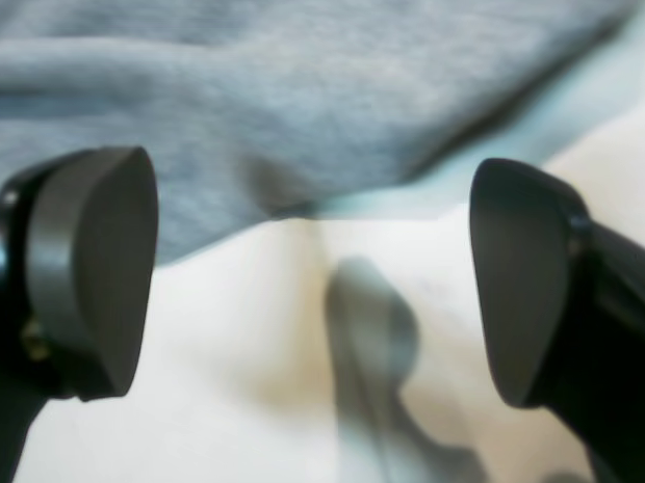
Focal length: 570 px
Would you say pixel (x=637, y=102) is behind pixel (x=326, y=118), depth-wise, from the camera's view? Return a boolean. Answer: False
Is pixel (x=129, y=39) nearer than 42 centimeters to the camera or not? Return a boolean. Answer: True
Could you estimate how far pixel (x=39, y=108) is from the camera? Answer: 22.0 centimeters.
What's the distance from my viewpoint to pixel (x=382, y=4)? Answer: 18.0 centimeters.
